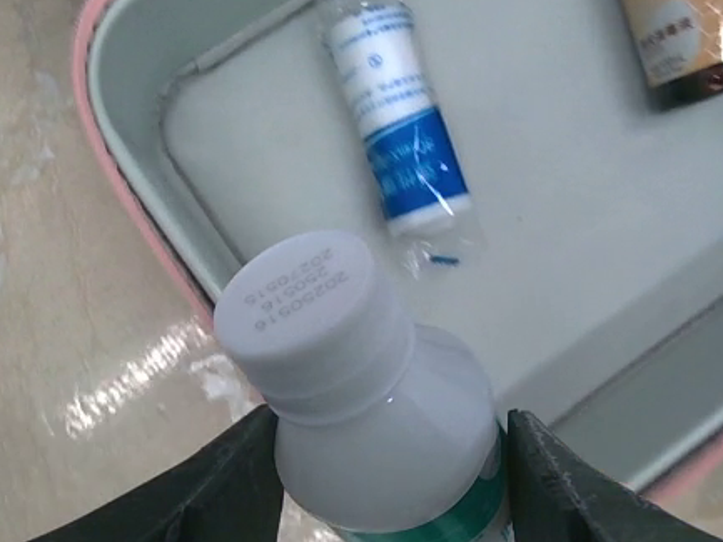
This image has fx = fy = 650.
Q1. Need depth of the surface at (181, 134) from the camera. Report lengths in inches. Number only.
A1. 10.3

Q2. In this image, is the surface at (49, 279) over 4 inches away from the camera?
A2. yes

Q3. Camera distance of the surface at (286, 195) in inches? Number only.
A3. 10.5

